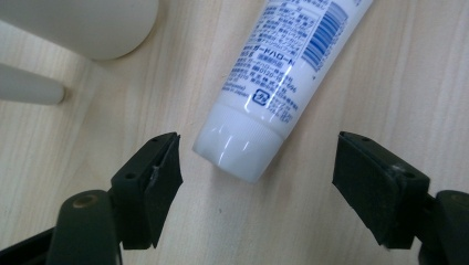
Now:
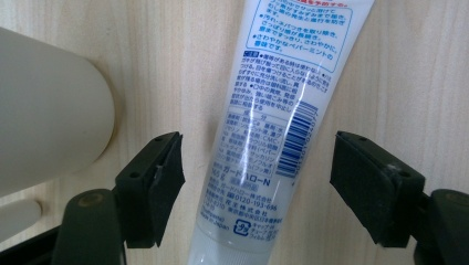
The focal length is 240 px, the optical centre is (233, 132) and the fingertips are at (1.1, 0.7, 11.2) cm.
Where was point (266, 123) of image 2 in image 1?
[300, 14]
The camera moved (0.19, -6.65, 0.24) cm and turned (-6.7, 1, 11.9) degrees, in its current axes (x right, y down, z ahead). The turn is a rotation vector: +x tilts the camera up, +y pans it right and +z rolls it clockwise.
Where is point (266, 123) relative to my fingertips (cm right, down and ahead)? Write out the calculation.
Same point in image 1: (300, 14)
Lens distortion: small
Without the rotation = (300, 14) rotated by (6.7, -1, -11.9) degrees = (270, -34)
Shift in y = -34 − 123 = -157 px
Pixels from centre = -34 − 132 = -166 px
Depth = (focal length × move down − pixels from centre × move ahead) ÷ shift = (240 × (-6.65) − (-166) × 0.24) ÷ (-157) = (-1596 − (-39.84)) ÷ (-157) = -1556.16 ÷ (-157) = 9.9 cm
Right of the camera = (x − centre x) × depth ÷ focal length = (266 − 233) × 9.9 ÷ 240 = 1.4 cm
Down from the camera = (y − centre y) × depth ÷ focal length = (123 − 132) × 9.9 ÷ 240 = -0.4 cm
From the fingertips = (right, down, depth) − fingertips = (1.4, -0.4, 9.9) − (1.1, 0.7, 11.2) = (0.3, -1.1, -1.3) cm
Between the fingers? maybe
